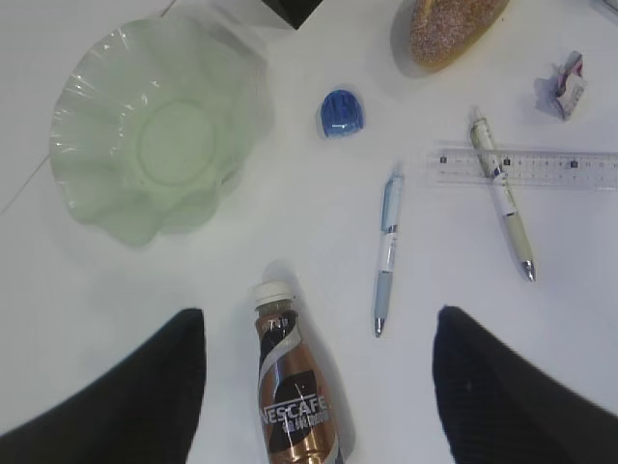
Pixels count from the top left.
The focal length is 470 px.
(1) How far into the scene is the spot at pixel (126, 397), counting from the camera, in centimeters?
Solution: 7.9 cm
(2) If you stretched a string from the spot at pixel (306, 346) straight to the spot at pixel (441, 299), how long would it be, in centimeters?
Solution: 12.0 cm
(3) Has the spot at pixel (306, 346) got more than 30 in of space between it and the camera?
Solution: no
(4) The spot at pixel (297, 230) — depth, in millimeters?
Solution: 441 mm
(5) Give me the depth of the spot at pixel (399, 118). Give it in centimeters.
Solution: 42.7 cm
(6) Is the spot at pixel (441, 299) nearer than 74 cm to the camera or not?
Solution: yes
